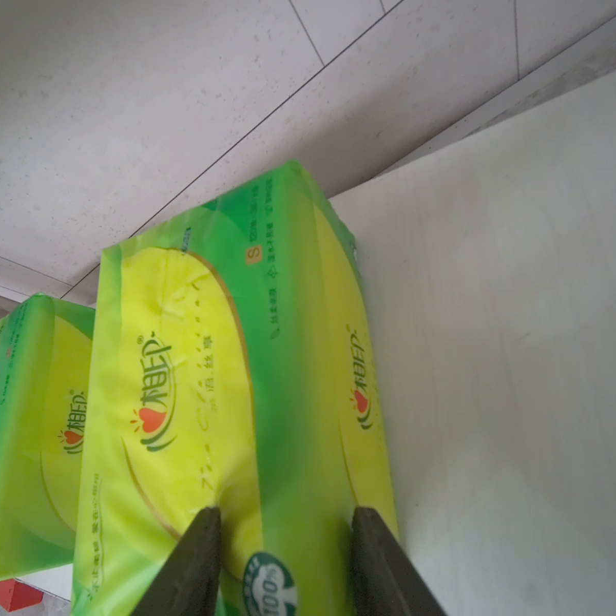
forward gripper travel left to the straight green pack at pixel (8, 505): 5 centimeters.
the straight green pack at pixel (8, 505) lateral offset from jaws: Left: 14 centimeters.
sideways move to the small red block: Left: 27 centimeters.
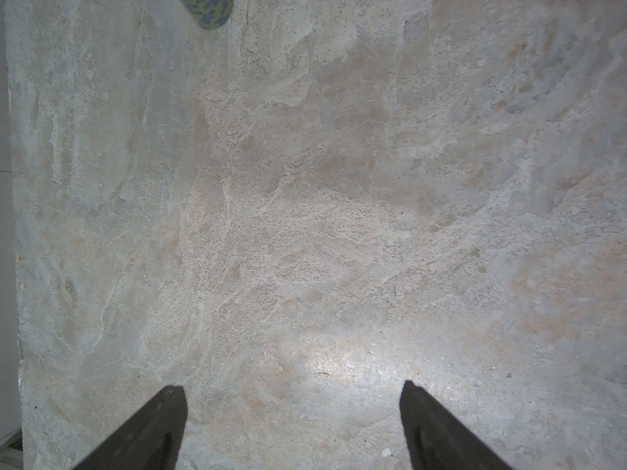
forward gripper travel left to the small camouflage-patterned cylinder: 20 centimeters.
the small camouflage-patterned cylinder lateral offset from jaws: Left: 7 centimeters.
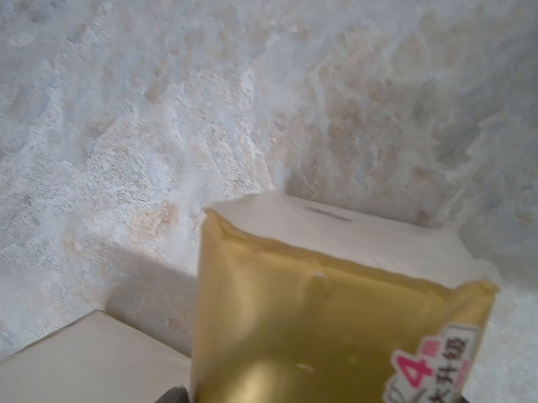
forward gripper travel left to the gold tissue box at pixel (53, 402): 2 centimeters.
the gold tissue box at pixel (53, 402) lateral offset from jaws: Left: 12 centimeters.
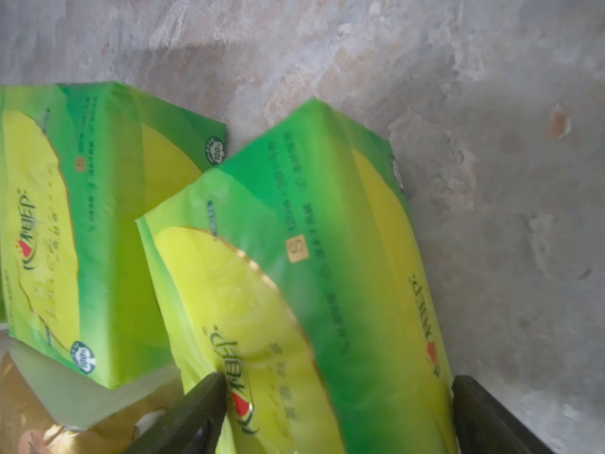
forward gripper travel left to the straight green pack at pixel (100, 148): 5 centimeters.
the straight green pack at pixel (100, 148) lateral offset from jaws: Left: 10 centimeters.
